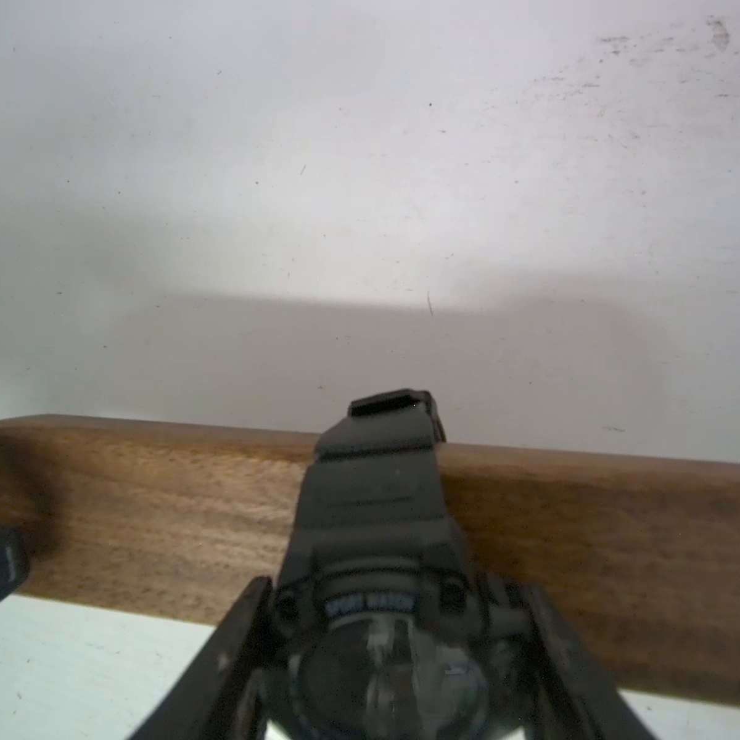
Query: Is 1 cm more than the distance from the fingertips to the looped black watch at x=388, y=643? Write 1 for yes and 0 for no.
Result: 0
